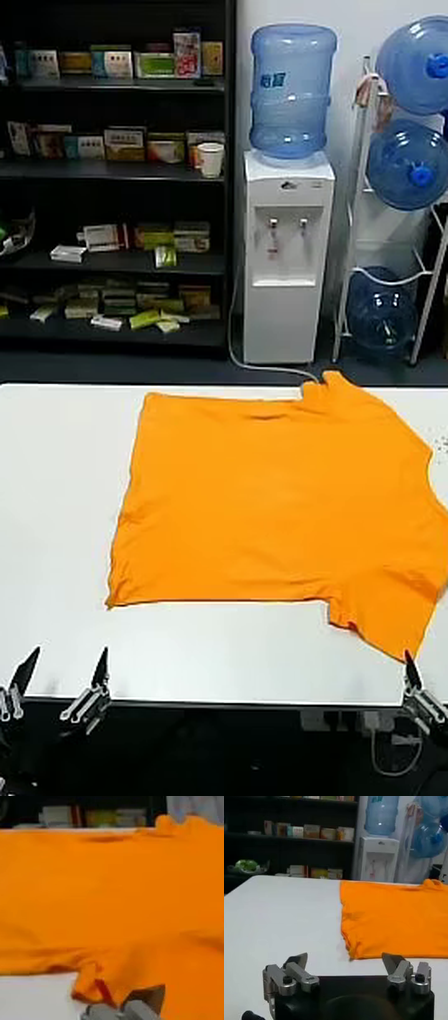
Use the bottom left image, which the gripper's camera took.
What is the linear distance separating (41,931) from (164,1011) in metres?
0.18

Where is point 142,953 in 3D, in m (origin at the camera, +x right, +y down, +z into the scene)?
(0.027, 0.040, 0.345)

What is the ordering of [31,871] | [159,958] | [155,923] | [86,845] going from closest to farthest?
[159,958]
[155,923]
[31,871]
[86,845]

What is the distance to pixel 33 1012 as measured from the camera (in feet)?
1.04

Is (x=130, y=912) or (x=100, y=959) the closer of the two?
(x=100, y=959)

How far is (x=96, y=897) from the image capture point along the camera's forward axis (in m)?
0.49

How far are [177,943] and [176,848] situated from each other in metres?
0.29

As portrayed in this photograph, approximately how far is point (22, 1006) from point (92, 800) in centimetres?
189.7

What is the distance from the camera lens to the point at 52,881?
55.2cm

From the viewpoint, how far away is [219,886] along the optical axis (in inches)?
18.42

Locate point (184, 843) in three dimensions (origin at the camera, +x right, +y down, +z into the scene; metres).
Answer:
(0.119, -0.107, 0.629)

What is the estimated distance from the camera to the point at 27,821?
88.90 inches

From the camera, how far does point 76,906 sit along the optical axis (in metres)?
0.47

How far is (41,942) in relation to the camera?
406mm

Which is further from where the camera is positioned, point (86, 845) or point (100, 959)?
point (86, 845)

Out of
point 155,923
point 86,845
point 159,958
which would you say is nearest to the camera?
point 159,958

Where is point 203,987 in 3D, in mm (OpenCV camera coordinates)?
(72, 64, 300)

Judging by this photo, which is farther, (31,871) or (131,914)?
(31,871)

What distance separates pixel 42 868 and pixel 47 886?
0.07 metres

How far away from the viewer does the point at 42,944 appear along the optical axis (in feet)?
1.31

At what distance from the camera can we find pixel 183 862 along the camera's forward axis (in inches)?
22.04

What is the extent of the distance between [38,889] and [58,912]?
0.08m
